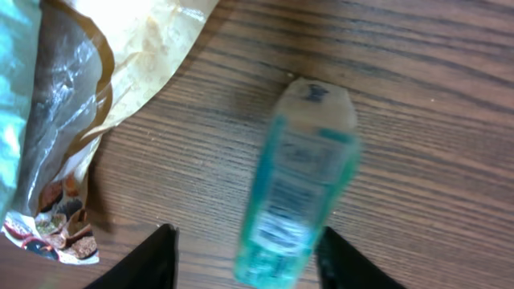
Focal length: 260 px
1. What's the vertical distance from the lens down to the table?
The camera is at 117 millimetres.
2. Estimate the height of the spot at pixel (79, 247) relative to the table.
It's 25 millimetres up.
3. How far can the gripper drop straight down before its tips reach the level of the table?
I'd estimate 48 millimetres.
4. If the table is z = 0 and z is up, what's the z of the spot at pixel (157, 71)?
Its height is 20 millimetres.
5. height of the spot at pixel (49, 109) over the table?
Its height is 35 millimetres.
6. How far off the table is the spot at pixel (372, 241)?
It's 0 millimetres up.
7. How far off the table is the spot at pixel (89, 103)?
Its height is 30 millimetres.
